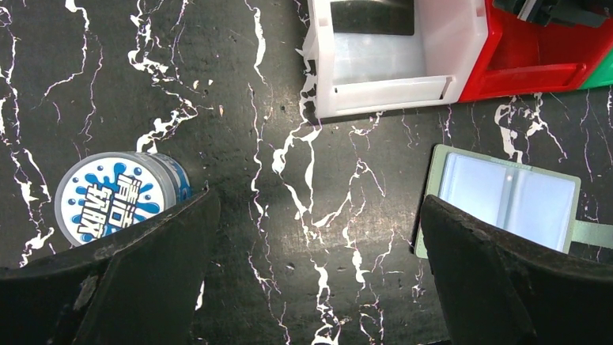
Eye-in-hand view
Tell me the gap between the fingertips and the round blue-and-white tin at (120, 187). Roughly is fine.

5 in

